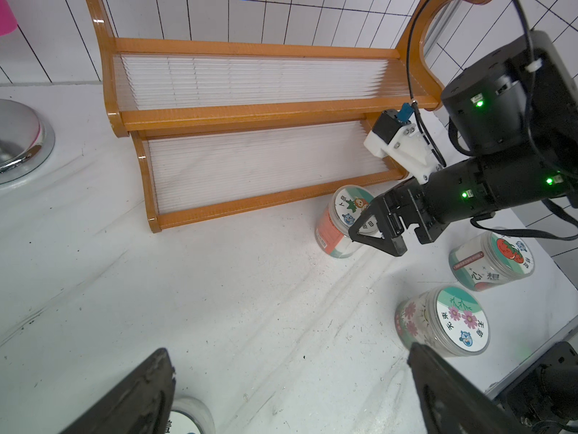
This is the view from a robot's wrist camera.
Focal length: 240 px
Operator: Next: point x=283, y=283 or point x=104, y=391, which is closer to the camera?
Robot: Point x=104, y=391.
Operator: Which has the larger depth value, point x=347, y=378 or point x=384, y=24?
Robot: Point x=384, y=24.
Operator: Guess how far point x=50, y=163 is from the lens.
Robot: 0.36 meters.
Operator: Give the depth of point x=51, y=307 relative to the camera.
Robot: 0.28 meters.
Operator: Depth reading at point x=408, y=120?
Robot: 0.27 meters.
